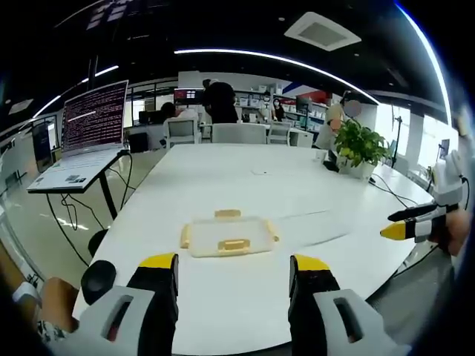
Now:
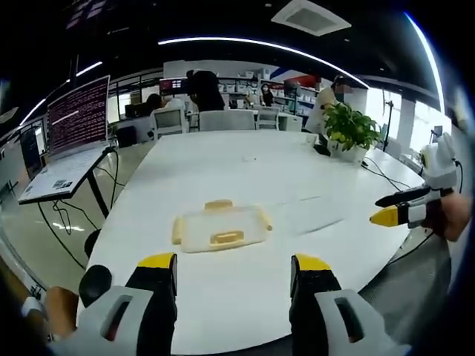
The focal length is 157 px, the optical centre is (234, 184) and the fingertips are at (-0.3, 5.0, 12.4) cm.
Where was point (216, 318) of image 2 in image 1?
[217, 322]
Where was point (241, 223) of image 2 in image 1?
[248, 232]
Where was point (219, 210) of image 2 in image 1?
[227, 218]
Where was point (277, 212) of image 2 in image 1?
[285, 224]
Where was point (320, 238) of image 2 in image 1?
[325, 250]
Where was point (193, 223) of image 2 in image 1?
[202, 229]
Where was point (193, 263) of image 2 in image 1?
[199, 267]
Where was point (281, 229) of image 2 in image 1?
[287, 240]
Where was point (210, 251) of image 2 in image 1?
[217, 256]
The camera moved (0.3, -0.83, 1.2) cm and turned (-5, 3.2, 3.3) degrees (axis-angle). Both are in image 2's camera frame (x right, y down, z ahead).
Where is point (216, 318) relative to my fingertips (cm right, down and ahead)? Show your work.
In image 1: (217, 322)
Lens distortion: significant, but it mostly cancels in the depth
With the camera's turn undone = (217, 322) rotated by (5, -3.2, -3.3) degrees = (217, 301)
Shift in y = 301 - 318 = -17 px
Pixels from centre = 301 - 184 = 117 px
Depth = (focal length * move down - pixels from centre * move ahead) / shift = (157 * (-0.83) - 117 * 1.2) / (-17) = (-130.31 - 140.4) / (-17) = -270.71 / (-17) = 15.9 cm
Right of the camera ~ -2.6 cm
Down from the camera ~ 18.9 cm
From the fingertips = (right, down, depth) - fingertips = (-2.6, 18.9, 15.9) - (-0.3, 5.0, 12.4) = (-2.3, 13.9, 3.5) cm
Between the fingers? no
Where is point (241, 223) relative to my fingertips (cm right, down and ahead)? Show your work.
In image 1: (248, 232)
Lens distortion: small
With the camera's turn undone = (248, 232) rotated by (5, -3.2, -3.3) degrees = (241, 217)
Shift in y = 217 - 223 = -6 px, too small to triangulate
Depth by eye ~ 33.2 cm
Right of the camera ~ 1.5 cm
Down from the camera ~ 8.5 cm
From the fingertips = (right, down, depth) - fingertips = (1.5, 8.5, 33.2) - (-0.3, 5.0, 12.4) = (1.8, 3.5, 20.8) cm
Between the fingers? no
